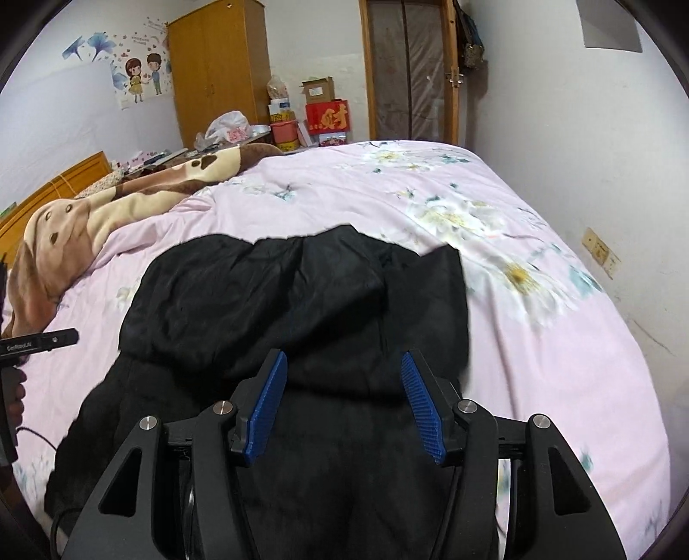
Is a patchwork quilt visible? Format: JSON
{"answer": false}
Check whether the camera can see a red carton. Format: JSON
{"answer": true}
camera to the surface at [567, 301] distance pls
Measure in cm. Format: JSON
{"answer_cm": 24.4}
